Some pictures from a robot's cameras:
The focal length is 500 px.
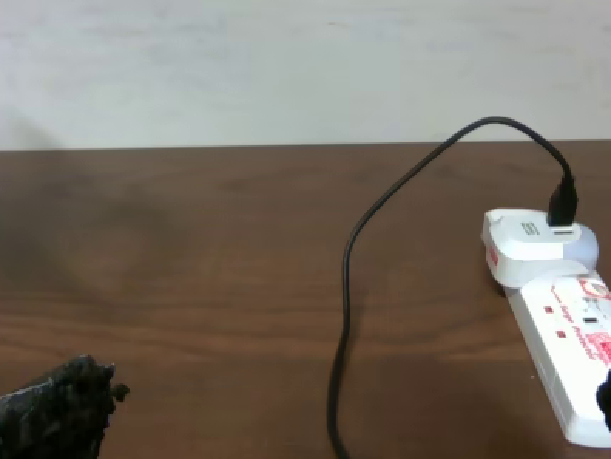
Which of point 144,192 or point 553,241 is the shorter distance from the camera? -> point 553,241
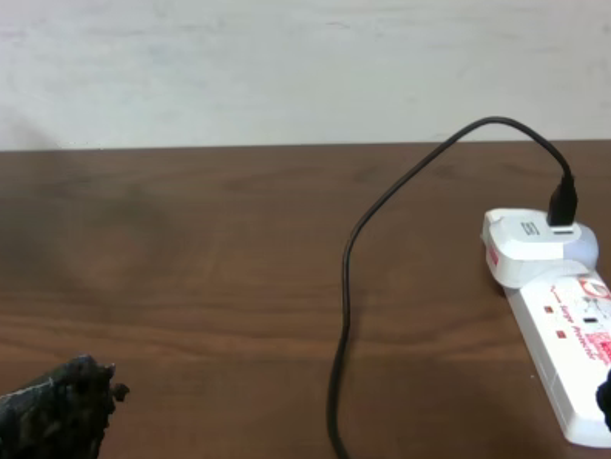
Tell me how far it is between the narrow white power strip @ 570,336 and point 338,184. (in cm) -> 29.3
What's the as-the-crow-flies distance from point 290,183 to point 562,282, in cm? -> 29.7
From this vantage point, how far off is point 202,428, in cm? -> 29.0
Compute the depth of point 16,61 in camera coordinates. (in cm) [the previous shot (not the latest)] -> 58.9
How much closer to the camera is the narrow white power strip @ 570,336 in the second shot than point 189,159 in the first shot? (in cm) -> 32.8
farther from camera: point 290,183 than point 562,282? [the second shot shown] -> yes
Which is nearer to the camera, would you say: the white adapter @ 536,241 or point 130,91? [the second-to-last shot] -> white adapter @ 536,241
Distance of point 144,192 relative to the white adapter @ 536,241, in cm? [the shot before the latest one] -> 39.9
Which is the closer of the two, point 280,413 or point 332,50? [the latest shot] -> point 280,413
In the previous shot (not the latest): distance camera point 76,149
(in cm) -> 64.4
